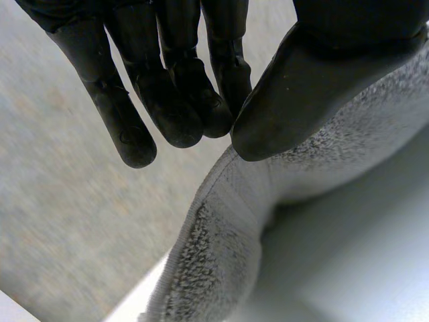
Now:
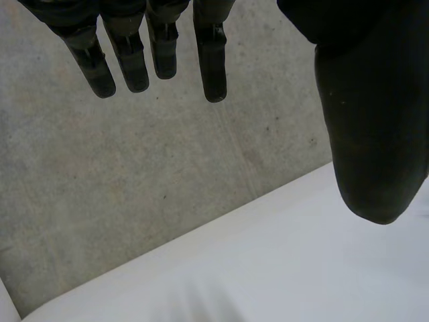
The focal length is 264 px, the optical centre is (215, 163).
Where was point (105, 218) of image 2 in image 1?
[121, 232]
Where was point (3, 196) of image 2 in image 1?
[12, 248]
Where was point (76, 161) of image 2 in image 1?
[72, 188]
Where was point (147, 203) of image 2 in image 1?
[155, 204]
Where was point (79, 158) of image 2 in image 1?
[74, 184]
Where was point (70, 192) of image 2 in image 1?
[78, 219]
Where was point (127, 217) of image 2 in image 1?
[141, 223]
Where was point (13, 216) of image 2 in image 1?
[30, 262]
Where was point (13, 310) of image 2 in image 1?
out of view
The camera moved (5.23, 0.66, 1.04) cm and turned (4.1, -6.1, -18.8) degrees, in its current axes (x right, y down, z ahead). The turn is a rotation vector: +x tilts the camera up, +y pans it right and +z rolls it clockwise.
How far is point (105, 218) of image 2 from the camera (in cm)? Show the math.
In image 1: (121, 232)
Lens distortion: small
Corrected for the turn = (121, 232) rotated by (-4.1, 6.1, 18.8) degrees = (130, 220)
Parallax in x = 130 − 105 = 25 px
Pixels from centre = 130 − 215 = -85 px
Depth = (focal length × move right − pixels from centre × move ahead) / parallax = (264 × 5.23 − (-85) × 1.04) / 25 = (1380.72 − (-88.4)) / 25 = 1469.12 / 25 = 58.8 cm
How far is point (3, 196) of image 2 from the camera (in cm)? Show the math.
In image 1: (12, 248)
Lens distortion: small
Corrected for the turn = (12, 248) rotated by (-4.1, 6.1, 18.8) degrees = (32, 200)
Parallax in x = 32 − 3 = 29 px
Pixels from centre = 32 − 215 = -183 px
Depth = (focal length × move right − pixels from centre × move ahead) / parallax = (264 × 5.23 − (-183) × 1.04) / 29 = (1380.72 − (-190.32)) / 29 = 1571.04 / 29 = 54.2 cm
